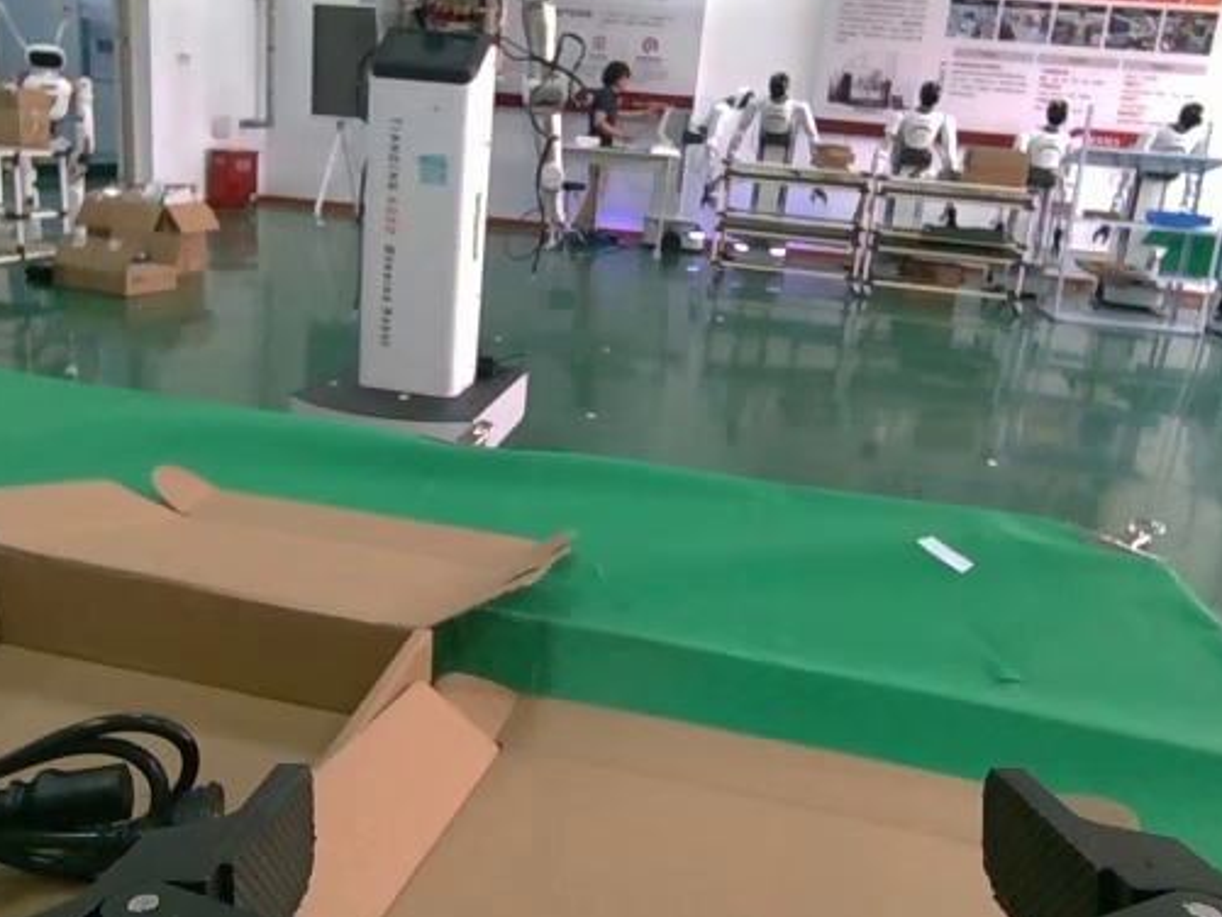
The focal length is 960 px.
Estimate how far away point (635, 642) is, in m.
0.513
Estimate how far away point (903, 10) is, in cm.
615.7
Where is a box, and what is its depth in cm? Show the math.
Position in the image: (991, 167)
Endpoints: (966, 163), (1026, 170)
Span in pixels = sqrt((1026 - 966)^2 + (170 - 163)^2) = 60 px
Physical span: about 35.4 cm
Distance = focal length * physical span / span in pixels = 960 * 35.4 / 60 = 566.4 cm
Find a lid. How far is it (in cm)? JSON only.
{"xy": [345, 564], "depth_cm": 56.5}
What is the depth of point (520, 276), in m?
5.618
